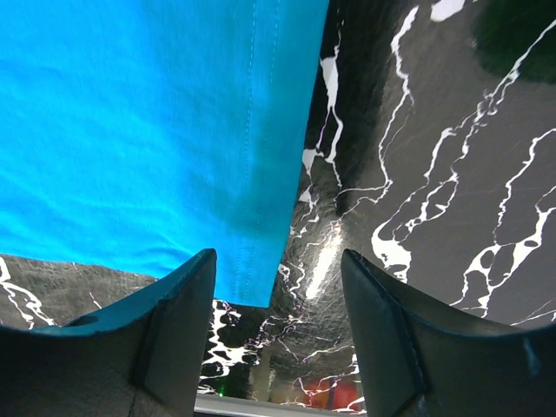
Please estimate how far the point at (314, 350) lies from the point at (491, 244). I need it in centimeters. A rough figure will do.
14 centimeters
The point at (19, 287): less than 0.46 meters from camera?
yes
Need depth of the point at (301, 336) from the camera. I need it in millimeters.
232 millimeters
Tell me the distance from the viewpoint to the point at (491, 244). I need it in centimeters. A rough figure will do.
16 centimeters
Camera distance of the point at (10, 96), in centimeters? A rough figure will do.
12 centimeters
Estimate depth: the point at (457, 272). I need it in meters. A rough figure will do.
0.18 meters
